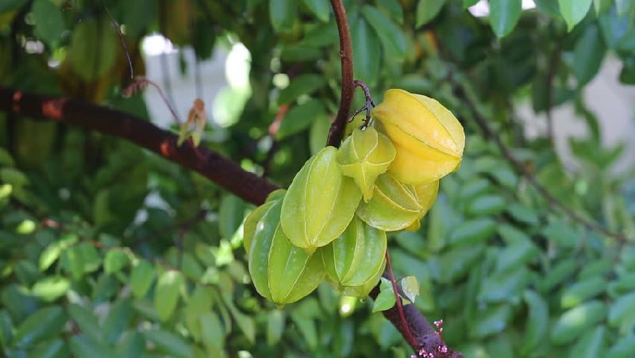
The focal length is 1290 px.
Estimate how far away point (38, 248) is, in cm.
166.9
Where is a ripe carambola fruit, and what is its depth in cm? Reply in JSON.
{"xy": [279, 259], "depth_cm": 113.2}
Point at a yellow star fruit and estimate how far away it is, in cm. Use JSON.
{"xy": [420, 136], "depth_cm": 111.7}
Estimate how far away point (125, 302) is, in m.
1.613
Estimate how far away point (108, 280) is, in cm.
162.6
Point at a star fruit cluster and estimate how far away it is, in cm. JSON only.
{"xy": [353, 201], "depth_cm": 111.3}
